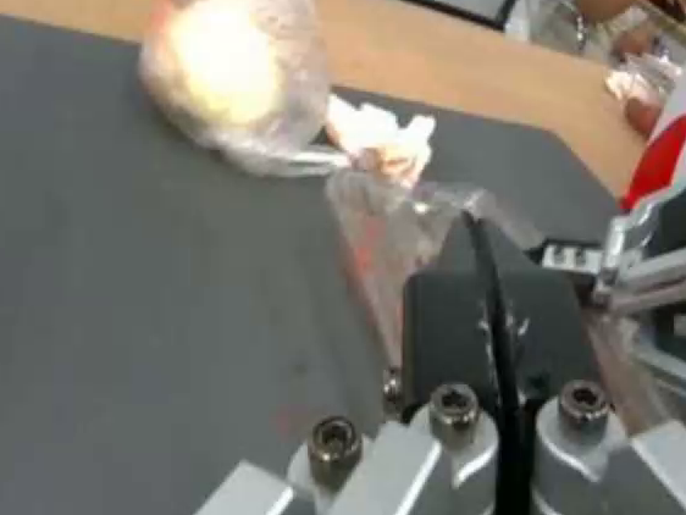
Q: need distance point (208,430) to point (55,475)
A) 93 millimetres B) 48 millimetres
A: B) 48 millimetres
Q: What's the range from the camera to point (55,475)?
A) 637 millimetres B) 196 millimetres C) 353 millimetres D) 1147 millimetres
A: B) 196 millimetres
Q: Check if point (494,431) is closer to camera than point (202,481).
A) No B) Yes
A: B) Yes
Q: How far into the scene is point (270,488), counting from the camera?
A) 44 millimetres B) 84 millimetres C) 23 millimetres D) 12 millimetres
A: B) 84 millimetres
Q: Given point (532,156) and point (83,391), return the one closer to the camera.
A) point (83,391) B) point (532,156)
A: A) point (83,391)
Q: Point (202,481) to point (494,431), how far?
A) 267 millimetres B) 514 millimetres C) 139 millimetres
A: C) 139 millimetres
Q: Compute the depth of point (208,430) in camera coordinates.
A) 395 millimetres B) 124 millimetres C) 222 millimetres
A: C) 222 millimetres
Q: What's the 3D distance point (83,391) to point (270,488)?
A) 16 millimetres B) 73 millimetres C) 157 millimetres D) 34 millimetres
A: C) 157 millimetres
